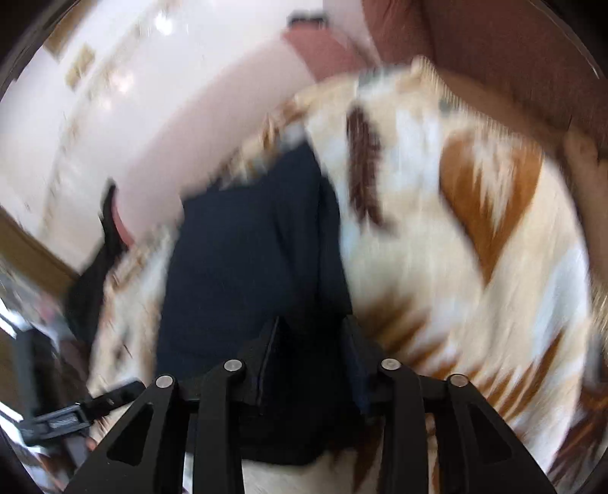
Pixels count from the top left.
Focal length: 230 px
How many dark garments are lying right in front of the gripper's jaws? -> There is one dark garment in front of the jaws.
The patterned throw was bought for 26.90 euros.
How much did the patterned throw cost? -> It cost 26.90 euros.
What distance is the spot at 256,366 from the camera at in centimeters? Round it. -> 8 cm.
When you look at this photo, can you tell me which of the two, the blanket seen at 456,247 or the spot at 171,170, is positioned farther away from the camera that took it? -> The spot at 171,170.
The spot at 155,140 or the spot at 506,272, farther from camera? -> The spot at 155,140.
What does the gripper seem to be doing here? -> It seems to be handling a piece of dark cloth, perhaps to fold it or pick it up.
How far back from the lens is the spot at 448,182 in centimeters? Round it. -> 14 cm.
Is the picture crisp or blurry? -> Rather blurry
